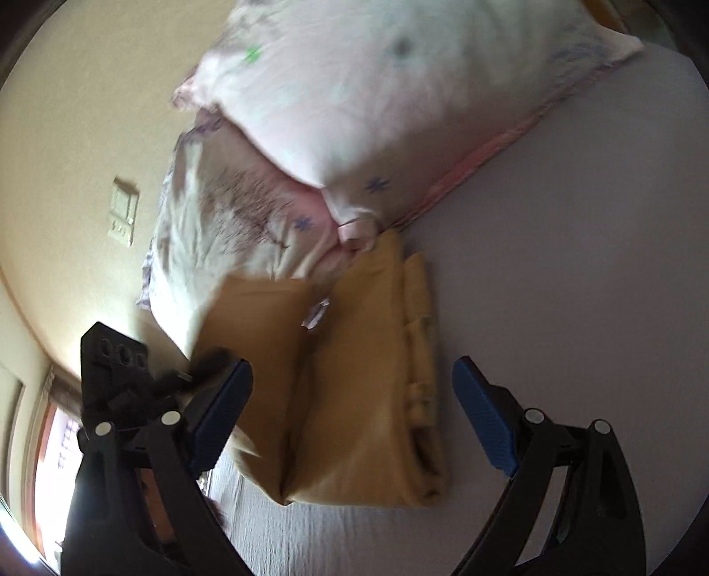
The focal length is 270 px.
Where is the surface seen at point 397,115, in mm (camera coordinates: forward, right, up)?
(205, 38, 155)

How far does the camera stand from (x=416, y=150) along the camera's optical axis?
233mm

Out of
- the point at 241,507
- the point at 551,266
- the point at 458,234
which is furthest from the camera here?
the point at 241,507

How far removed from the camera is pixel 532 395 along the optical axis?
11.9 centimetres

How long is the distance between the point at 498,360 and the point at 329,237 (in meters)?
0.266

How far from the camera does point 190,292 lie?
1.280 ft

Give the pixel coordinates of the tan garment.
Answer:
(368, 390)

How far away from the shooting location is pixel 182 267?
37.0 centimetres

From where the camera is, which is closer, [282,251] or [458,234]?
[458,234]

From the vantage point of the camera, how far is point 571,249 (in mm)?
134

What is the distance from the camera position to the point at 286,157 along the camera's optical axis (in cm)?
27.4

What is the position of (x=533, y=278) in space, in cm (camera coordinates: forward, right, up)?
(15.2, 11.8, 0.7)

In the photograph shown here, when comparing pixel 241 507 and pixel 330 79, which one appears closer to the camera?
pixel 330 79

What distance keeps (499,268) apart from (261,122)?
10.87 inches

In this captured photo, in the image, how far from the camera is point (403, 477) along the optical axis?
0.129m

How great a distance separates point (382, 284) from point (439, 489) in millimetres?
182

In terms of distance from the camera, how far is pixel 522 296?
0.155 m

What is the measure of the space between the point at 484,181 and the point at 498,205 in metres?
0.045

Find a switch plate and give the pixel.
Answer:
(122, 215)
